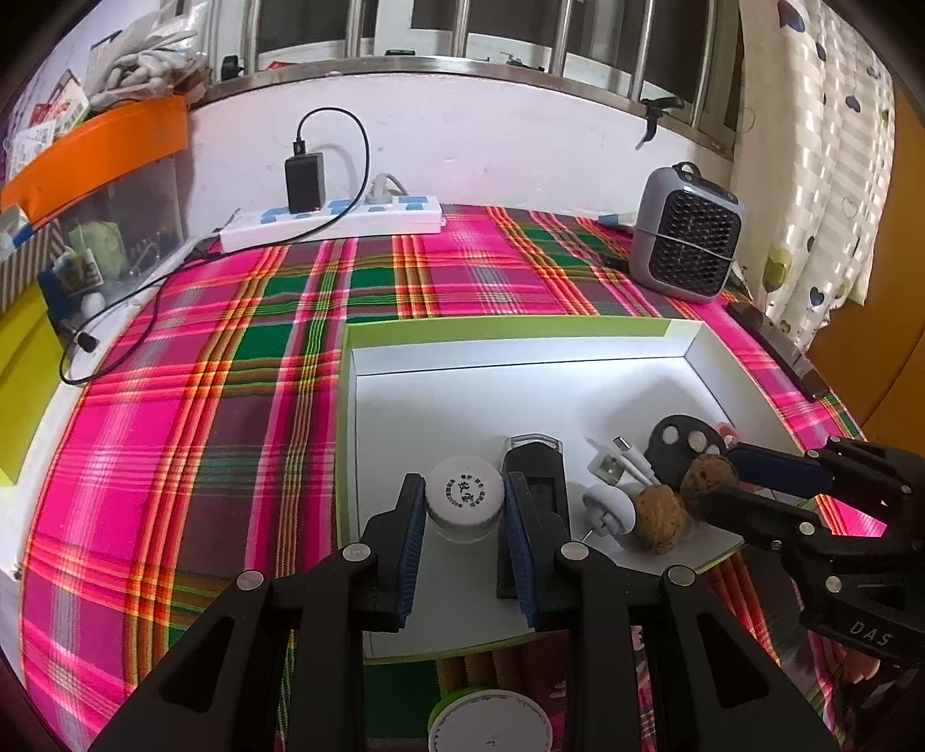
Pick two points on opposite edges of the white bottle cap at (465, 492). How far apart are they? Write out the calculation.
Physical size ~ 2.9 cm
Opposite edges: (465, 456), (465, 542)
Size in the image = 542 - 456 = 86 px
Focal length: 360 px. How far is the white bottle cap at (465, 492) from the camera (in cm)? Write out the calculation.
Depth = focal length * physical size / size in the image = 360 * 2.9 / 86 = 12.1 cm
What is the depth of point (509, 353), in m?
0.20
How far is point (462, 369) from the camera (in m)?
0.20
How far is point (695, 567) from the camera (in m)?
0.13
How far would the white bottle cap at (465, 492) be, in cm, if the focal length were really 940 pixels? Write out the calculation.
Depth = focal length * physical size / size in the image = 940 * 2.9 / 86 = 31.7 cm
